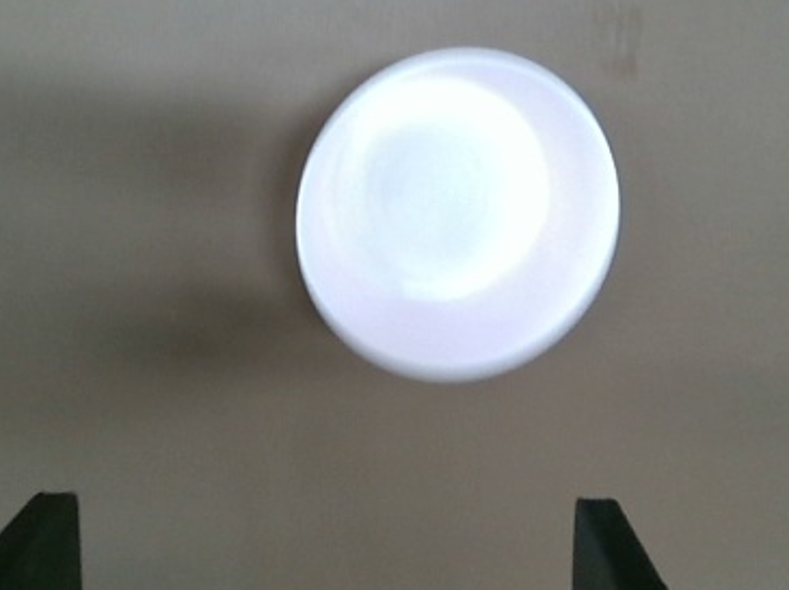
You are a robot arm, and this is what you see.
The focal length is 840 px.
Q: The white bowl at (459, 199), relative to the gripper: left side or right side?
A: From what I can see, right.
Q: In the wrist-mounted camera's picture, how far above or below the tool's aim does the white bowl at (459, 199) appear?
A: The white bowl at (459, 199) is 46 mm up.
Q: How far in front of the end effector tip, along its axis, is the white bowl at (459, 199)?
A: 177 mm forward.
